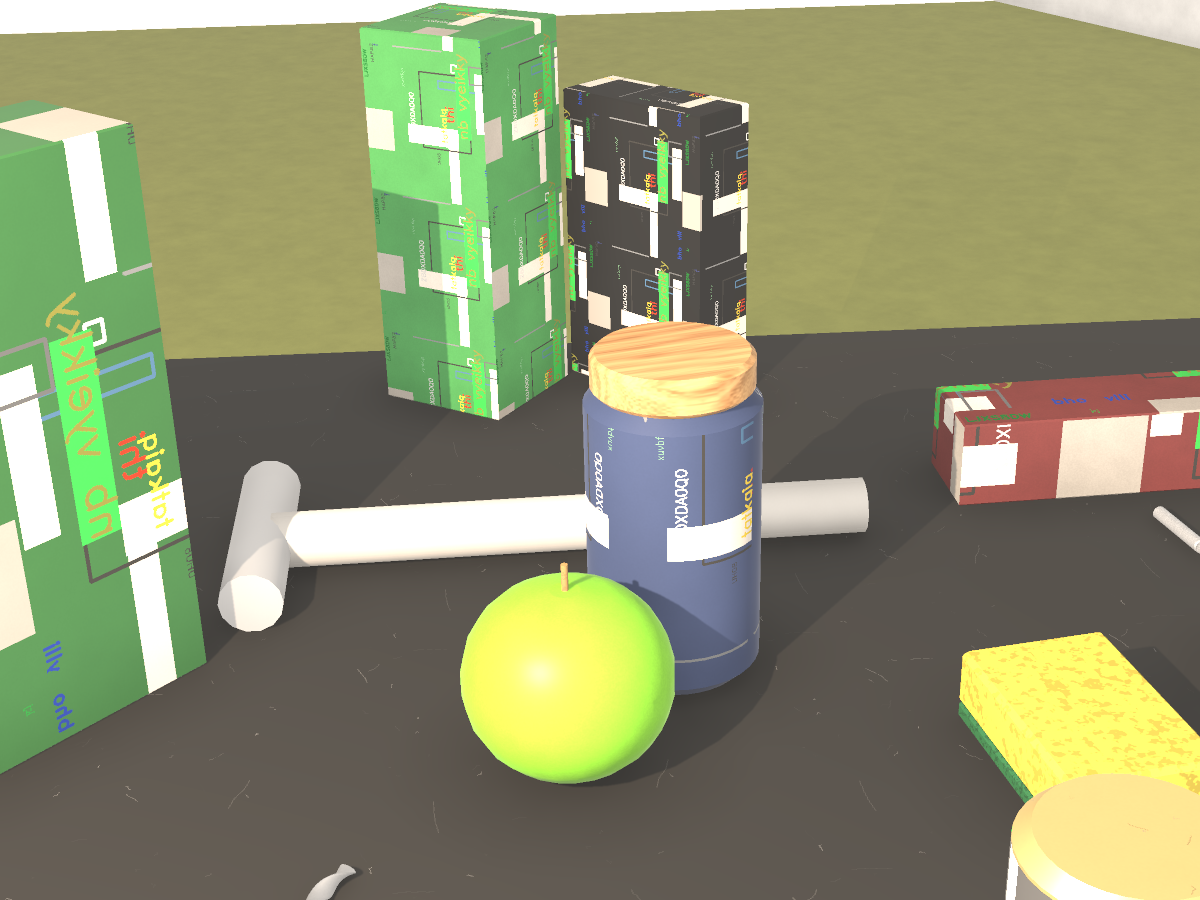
I'd like the distance from the camera to the hammer @ (451,531). Measure in cm.
=> The distance from the camera to the hammer @ (451,531) is 77.5 centimetres.
What depth would a depth sensor at the camera report for the box @ (653,208)? Measure in cm.
=> The estimated depth of the box @ (653,208) from the camera is 90.0 centimetres.
Please identify which of the sponge @ (1072,715) and the spot at (555,314) is nearest the camera.
=> Depth-wise, of the sponge @ (1072,715) and the spot at (555,314), the nearer is the sponge @ (1072,715).
Now determine: the spot at (840,605) or the spot at (1152,201), which is farther from the camera?
=> Of the spot at (840,605) and the spot at (1152,201), the more remote from the camera is the spot at (1152,201).
